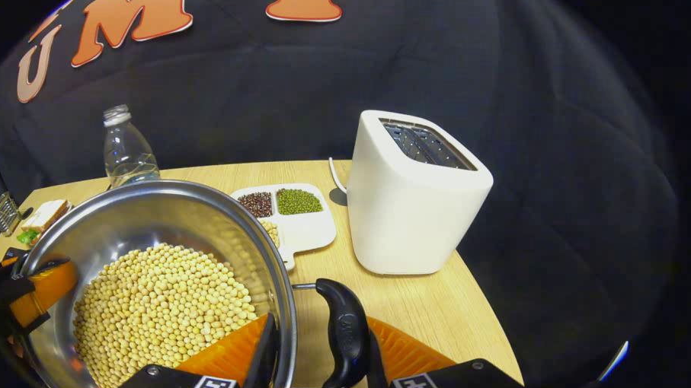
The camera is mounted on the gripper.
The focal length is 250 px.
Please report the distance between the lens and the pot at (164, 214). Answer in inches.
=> 7.5 in.
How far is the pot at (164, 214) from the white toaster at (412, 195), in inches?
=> 9.4 in.
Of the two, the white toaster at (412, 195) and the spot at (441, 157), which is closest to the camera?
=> The white toaster at (412, 195).
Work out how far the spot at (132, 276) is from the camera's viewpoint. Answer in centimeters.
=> 15.3 cm.
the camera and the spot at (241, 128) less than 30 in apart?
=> Yep.
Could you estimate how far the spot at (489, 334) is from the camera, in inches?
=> 8.2 in.
